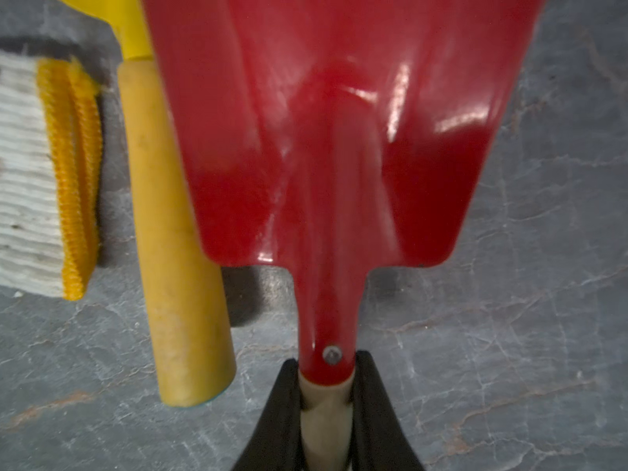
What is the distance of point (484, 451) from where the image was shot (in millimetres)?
133

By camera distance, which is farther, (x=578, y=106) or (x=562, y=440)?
(x=562, y=440)

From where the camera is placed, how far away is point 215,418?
0.140 m

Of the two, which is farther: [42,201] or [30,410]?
[30,410]

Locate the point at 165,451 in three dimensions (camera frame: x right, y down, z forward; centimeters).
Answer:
(-8.1, 11.0, 15.1)

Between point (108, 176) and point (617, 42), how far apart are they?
0.180 metres

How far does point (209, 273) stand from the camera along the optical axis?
0.308 feet

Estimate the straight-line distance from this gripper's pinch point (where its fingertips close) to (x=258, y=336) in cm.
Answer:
4.0

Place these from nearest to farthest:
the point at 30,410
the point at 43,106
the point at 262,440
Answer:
the point at 262,440
the point at 43,106
the point at 30,410

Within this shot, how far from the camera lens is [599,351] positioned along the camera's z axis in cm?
11.0

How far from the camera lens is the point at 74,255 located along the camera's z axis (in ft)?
0.332

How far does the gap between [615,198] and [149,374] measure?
0.210 metres

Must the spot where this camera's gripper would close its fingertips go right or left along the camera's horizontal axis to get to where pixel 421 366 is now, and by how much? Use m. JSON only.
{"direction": "right", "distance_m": 0.045}

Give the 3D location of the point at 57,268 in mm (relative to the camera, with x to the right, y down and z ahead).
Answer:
(-96, 11, 103)

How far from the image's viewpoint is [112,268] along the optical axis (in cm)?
11.7

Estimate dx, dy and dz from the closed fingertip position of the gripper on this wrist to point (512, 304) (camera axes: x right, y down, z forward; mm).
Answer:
(78, -21, 10)

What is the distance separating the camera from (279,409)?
0.075 meters

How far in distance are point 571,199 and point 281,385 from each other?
0.119m

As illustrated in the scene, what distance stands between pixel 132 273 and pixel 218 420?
0.271ft

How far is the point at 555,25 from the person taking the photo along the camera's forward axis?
77 millimetres

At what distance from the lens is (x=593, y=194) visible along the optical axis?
0.091m

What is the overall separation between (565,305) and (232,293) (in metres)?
0.140

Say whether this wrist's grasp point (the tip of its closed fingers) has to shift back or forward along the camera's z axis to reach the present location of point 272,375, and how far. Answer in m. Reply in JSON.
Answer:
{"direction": "forward", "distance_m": 0.033}

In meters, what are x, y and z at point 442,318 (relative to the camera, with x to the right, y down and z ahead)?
(0.055, 0.033, 0.112)

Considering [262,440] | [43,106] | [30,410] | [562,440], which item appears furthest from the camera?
[30,410]

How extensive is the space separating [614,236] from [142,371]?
21.1 centimetres

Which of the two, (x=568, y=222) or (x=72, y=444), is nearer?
(x=568, y=222)
